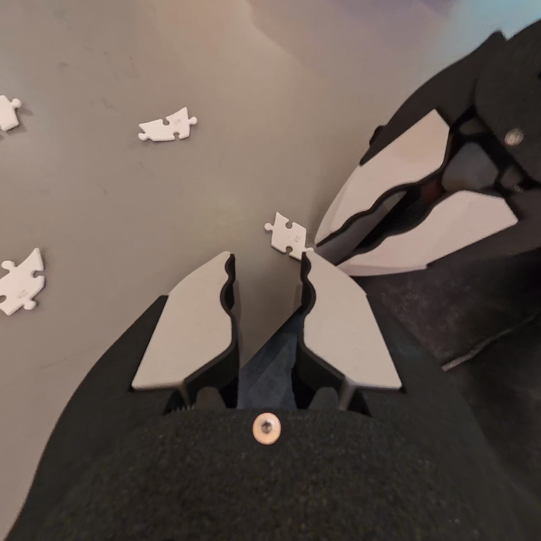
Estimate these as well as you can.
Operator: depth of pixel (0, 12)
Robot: 19.0 cm
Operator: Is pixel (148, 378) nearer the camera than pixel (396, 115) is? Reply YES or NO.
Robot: YES
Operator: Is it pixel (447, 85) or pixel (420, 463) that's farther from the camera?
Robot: pixel (447, 85)
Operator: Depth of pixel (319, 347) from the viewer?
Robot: 7.1 cm
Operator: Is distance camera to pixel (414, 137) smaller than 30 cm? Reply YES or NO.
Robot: YES
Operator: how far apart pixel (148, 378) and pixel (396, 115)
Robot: 16.4 cm
